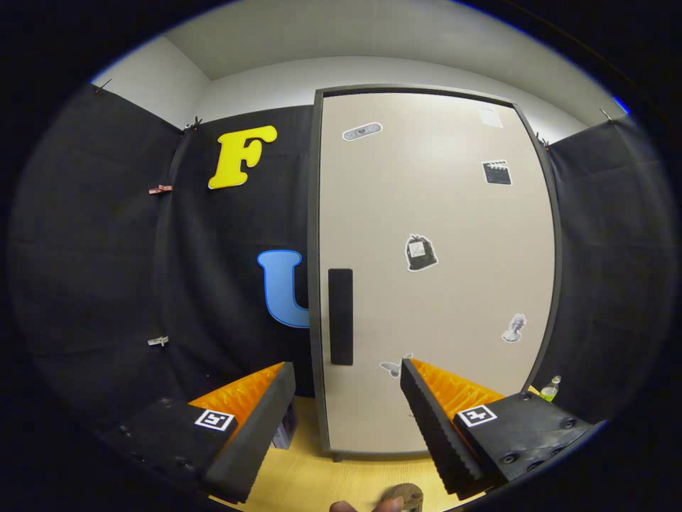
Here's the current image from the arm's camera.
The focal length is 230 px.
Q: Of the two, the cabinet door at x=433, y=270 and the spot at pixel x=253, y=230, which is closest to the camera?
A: the cabinet door at x=433, y=270
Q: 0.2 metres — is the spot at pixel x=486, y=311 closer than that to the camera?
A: no
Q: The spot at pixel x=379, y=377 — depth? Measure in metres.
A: 0.289 metres
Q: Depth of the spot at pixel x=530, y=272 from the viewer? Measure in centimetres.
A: 25.0 centimetres
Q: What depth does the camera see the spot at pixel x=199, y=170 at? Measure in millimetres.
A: 794 millimetres
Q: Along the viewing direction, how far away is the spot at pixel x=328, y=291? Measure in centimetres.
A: 30.3 centimetres
